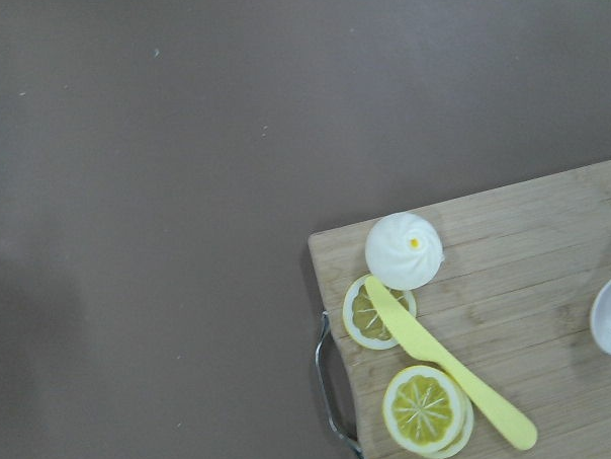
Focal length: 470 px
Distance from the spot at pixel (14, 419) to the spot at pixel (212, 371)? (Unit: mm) About 148 mm.
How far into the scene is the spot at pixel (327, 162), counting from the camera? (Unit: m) About 0.412 m.
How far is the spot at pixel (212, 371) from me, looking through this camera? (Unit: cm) About 36.4 cm.
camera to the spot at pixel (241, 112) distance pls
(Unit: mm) About 418 mm.
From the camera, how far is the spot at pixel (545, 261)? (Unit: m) About 0.376 m.
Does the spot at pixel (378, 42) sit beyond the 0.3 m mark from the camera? Yep.
